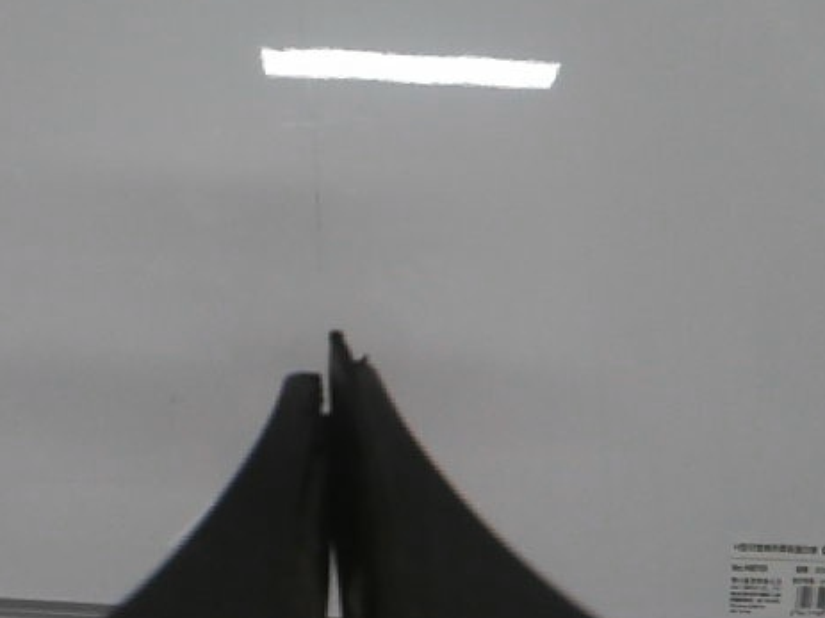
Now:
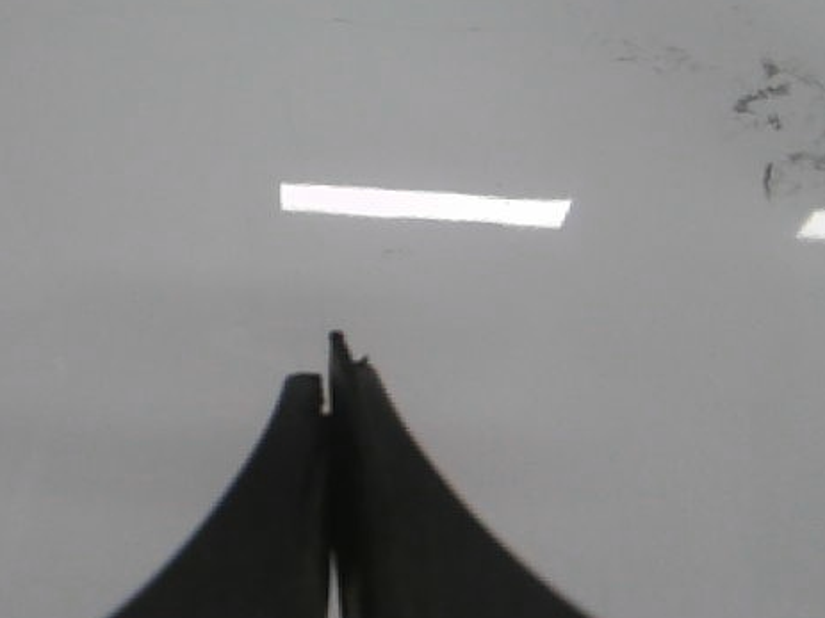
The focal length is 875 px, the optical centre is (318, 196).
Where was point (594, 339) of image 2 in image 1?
[629, 40]
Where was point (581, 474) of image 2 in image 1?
[607, 201]
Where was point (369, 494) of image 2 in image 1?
on the gripper
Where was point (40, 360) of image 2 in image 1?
out of view
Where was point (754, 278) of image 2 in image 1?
out of view
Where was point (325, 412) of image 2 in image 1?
on the gripper
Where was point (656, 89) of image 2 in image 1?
out of view
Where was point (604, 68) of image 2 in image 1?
out of view
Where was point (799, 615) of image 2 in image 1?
out of view
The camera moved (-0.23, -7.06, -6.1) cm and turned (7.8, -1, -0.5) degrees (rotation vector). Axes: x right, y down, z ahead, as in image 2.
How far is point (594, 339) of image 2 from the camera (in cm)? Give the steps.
Same point in image 1: (629, 40)
Lens distortion: small
Without the rotation = (629, 40) rotated by (-7.8, 1, 0.5) degrees = (642, 163)
Parallax in y = 163 − 339 = -176 px
Pixels from centre = 163 − 196 = -33 px
Depth = (focal length × move down − pixels from centre × move ahead) / parallax = (875 × (-7.06) − (-33) × (-6.1)) / (-176) = (-6177.5 − 201.3) / (-176) = -6378.8 / (-176) = 36.2 cm
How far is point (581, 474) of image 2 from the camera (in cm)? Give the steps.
Same point in image 1: (607, 201)
Lens distortion: small
Without the rotation = (607, 201) rotated by (-7.8, 1, 0.5) degrees = (627, 324)
Parallax in y = 324 − 474 = -150 px
Pixels from centre = 324 − 196 = 128 px
Depth = (focal length × move down − pixels from centre × move ahead) / parallax = (875 × (-7.06) − 128 × (-6.1)) / (-150) = (-6177.5 − (-780.8)) / (-150) = -5396.7 / (-150) = 36.0 cm
